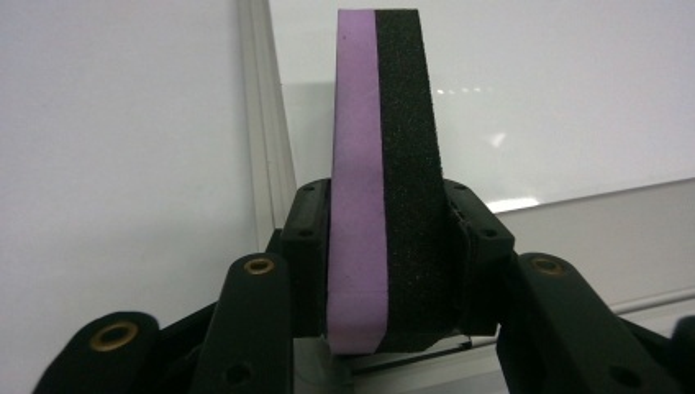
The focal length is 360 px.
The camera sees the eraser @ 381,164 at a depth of 0.09 meters.
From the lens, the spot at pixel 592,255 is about 0.14 meters away.
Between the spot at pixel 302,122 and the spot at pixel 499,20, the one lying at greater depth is the spot at pixel 499,20.
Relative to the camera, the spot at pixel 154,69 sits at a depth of 0.19 meters.
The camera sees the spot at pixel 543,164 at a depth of 0.16 meters.
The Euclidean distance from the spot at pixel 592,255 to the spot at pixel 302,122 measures 0.14 meters.
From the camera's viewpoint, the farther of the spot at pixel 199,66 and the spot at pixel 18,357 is the spot at pixel 199,66.
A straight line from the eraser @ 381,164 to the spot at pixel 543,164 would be 0.11 meters long.
